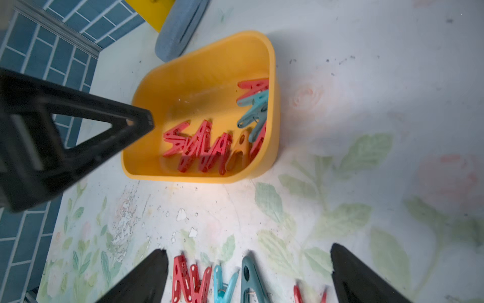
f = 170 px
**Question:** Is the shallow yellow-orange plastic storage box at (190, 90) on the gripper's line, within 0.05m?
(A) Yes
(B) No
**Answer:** (B)

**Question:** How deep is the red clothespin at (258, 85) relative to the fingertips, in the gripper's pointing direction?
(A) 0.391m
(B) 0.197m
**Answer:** (B)

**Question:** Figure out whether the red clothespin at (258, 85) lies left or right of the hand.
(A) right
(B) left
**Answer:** (A)

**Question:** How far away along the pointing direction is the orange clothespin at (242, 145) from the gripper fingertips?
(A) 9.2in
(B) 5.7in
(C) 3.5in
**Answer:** (B)

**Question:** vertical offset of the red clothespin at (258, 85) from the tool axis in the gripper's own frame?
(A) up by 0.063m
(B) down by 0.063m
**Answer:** (A)

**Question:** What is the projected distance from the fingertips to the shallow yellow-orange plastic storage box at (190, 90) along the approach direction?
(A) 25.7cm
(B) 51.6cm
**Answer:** (A)

